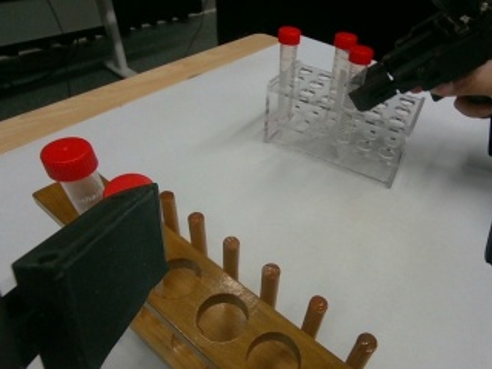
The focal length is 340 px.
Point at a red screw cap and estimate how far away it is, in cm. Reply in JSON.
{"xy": [68, 157], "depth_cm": 14.8}
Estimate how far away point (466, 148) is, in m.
0.428
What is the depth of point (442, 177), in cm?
37.9
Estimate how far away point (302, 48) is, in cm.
62.7
